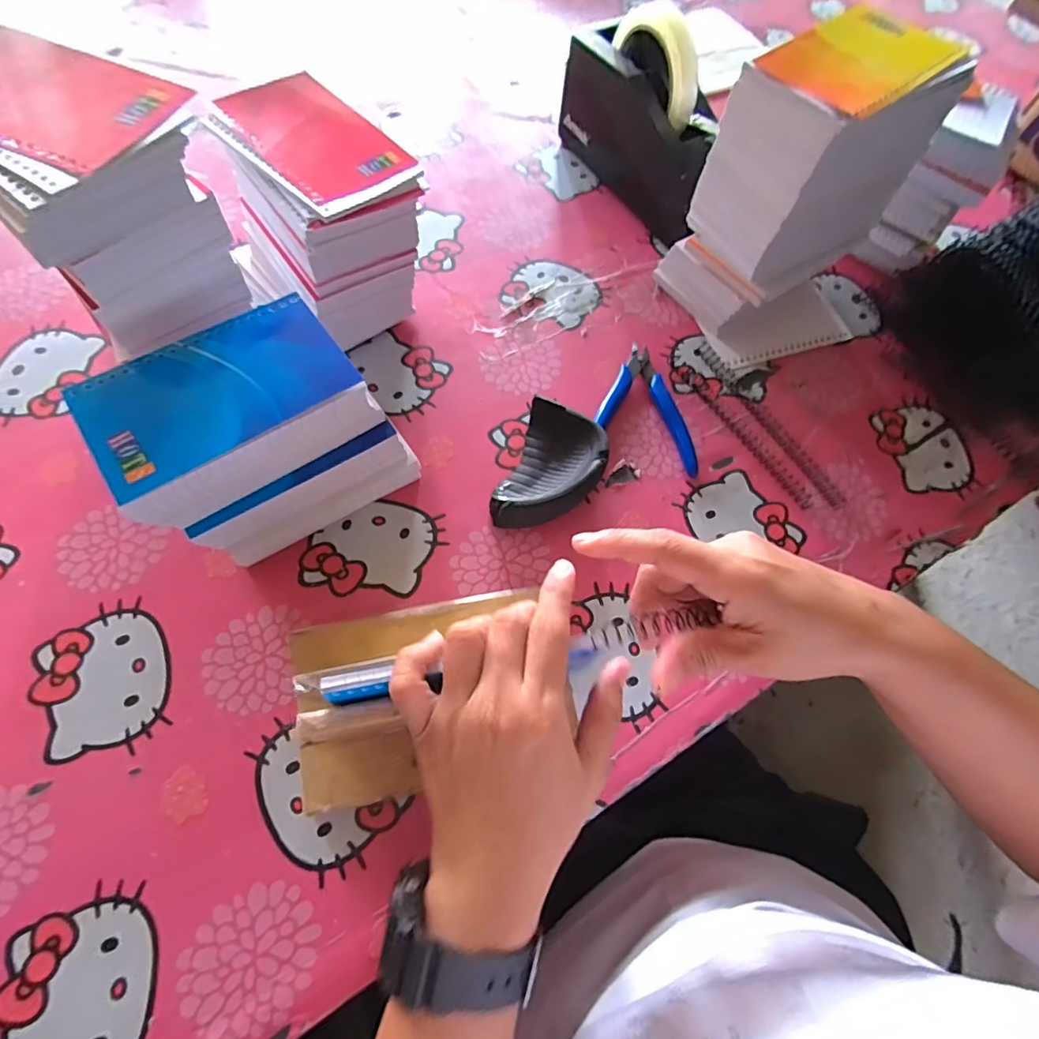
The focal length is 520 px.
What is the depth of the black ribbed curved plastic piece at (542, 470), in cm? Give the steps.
Edges: (558, 403), (503, 529)
Physical span ≈ 9.8 cm
Apparent span = √((558 - 503)² + (529 - 403)²) = 137 px
Depth = focal length · physical span / apparent span = 520 · 9.8 / 137 = 37.2 cm
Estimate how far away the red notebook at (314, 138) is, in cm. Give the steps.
Edges: (210, 107), (422, 174)
Physical span ≈ 15.0 cm
Apparent span = √((422 - 210)² + (174 - 107)²) = 222 px
Depth = focal length · physical span / apparent span = 520 · 15.0 / 222 = 35.1 cm
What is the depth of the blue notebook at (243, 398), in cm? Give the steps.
Edges: (100, 474), (343, 351)
Physical span ≈ 15.3 cm
Apparent span = √((343 - 100)² + (474 - 351)²) = 272 px
Depth = focal length · physical span / apparent span = 520 · 15.3 / 272 = 29.2 cm
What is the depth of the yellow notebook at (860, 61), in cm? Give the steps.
Edges: (753, 63), (969, 52)
Physical span ≈ 13.6 cm
Apparent span = √((969 - 753)² + (63 - 52)²) = 216 px
Depth = focal length · physical span / apparent span = 520 · 13.6 / 216 = 32.7 cm
